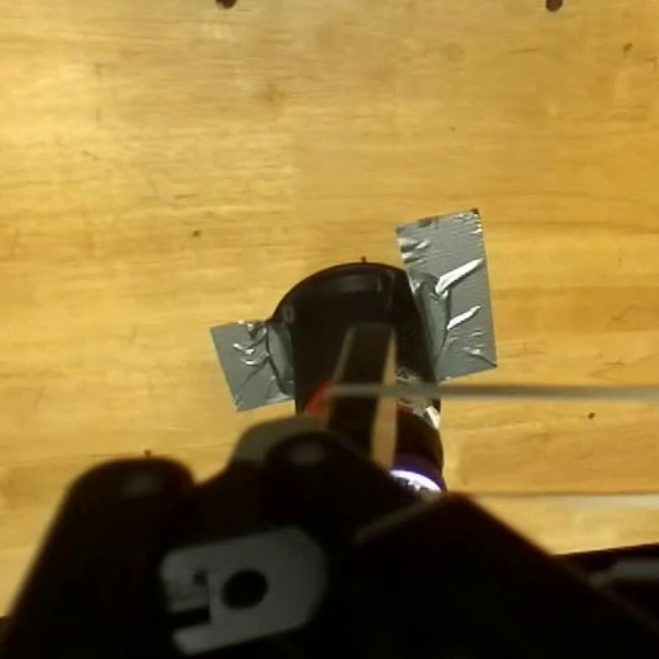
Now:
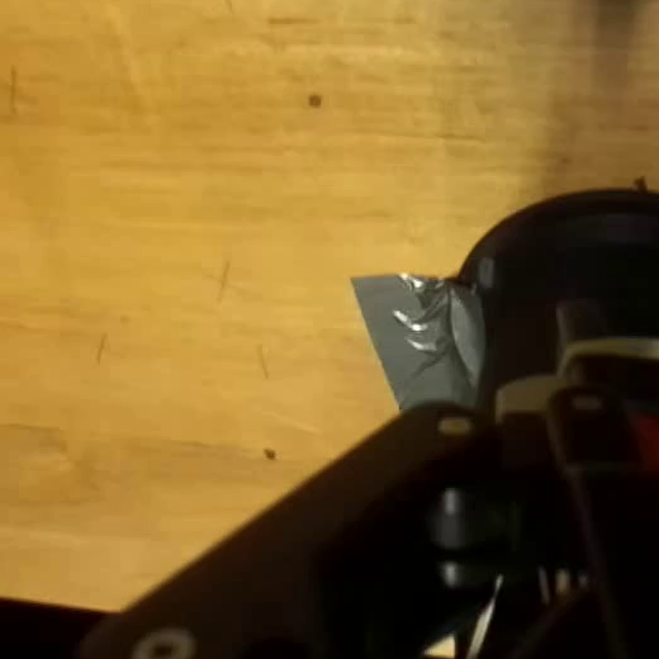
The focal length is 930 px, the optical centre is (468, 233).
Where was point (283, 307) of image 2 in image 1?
[166, 350]
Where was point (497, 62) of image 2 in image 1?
[290, 208]
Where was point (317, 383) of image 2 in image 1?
[183, 396]
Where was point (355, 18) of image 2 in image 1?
[220, 192]
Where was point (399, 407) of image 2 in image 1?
[236, 403]
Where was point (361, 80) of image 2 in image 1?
[221, 221]
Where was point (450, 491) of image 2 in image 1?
on the gripper
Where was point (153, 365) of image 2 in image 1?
[75, 402]
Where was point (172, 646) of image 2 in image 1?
on the gripper
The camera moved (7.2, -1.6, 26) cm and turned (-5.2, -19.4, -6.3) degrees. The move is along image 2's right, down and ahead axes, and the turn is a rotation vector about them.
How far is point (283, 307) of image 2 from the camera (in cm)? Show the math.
Match in image 1: (166, 350)
Lens distortion: small
Corrected for the turn = (166, 350) rotated by (5.2, 19.4, 6.3) degrees = (486, 246)
Shift in x = 486 - 283 = 203 px
Pixels from centre = 486 - 468 = 18 px
Depth = (focal length · move right - pixels from centre · move ahead) / shift = (930 · 7.2 - 18 · 26) / 203 = (6696 - 468) / 203 = 6228 / 203 = 30.7 cm
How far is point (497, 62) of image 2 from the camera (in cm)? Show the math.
Match in image 1: (290, 208)
Lens distortion: small
Corrected for the turn = (290, 208) rotated by (5.2, 19.4, 6.3) degrees = (616, 121)
Shift in x = 616 - 497 = 119 px
Pixels from centre = 616 - 468 = 148 px
Depth = (focal length · move right - pixels from centre · move ahead) / shift = (930 · 7.2 - 148 · 26) / 119 = (6696 - 3848) / 119 = 2848 / 119 = 23.9 cm
